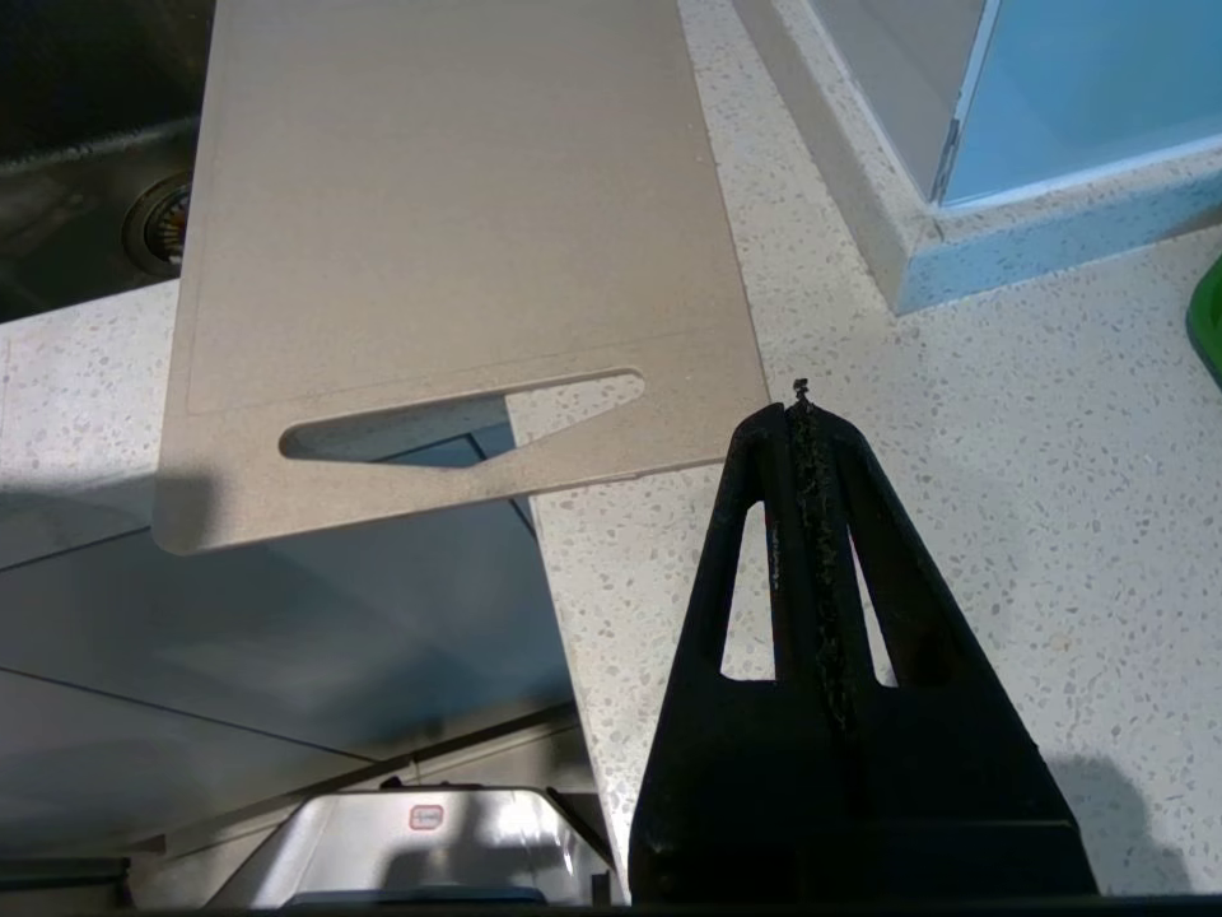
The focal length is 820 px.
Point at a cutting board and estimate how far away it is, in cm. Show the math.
Position in the image: (433, 217)
Opposite edges: (181, 277), (741, 277)
Apparent size = 741 - 181 = 560 px
Physical size ≈ 25.3 cm
Depth = focal length · physical size / apparent size = 820 · 25.3 / 560 = 37.0 cm
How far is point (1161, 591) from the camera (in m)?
0.294
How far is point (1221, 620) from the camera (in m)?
0.289
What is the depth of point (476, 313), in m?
0.354
